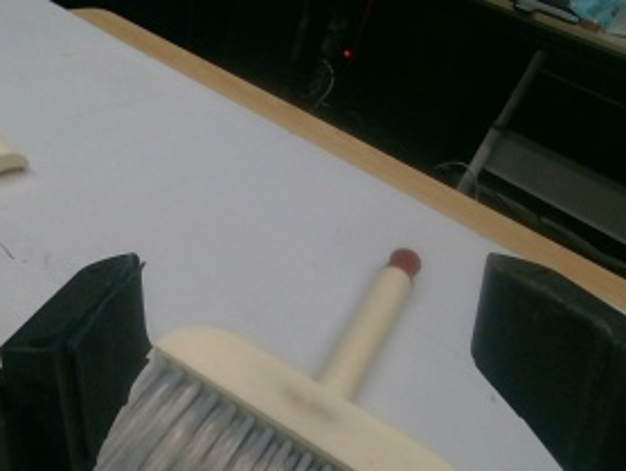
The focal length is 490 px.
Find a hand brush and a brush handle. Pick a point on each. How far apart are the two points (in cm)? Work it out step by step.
Hand brush: pixel (244, 456), depth ≈ 20.0 cm
Brush handle: pixel (379, 309), depth ≈ 29.0 cm
Difference across the image ≈ 9.2 cm
Depth difference = 29.0 - 20.0 = 9.0 cm
Straight-line distance = √(difference across the image² + depth difference²) = √(9.2² + 9.0²) = 12.9 cm
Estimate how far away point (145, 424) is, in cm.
20.1
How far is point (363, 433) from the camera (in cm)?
21.4
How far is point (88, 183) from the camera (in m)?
0.342
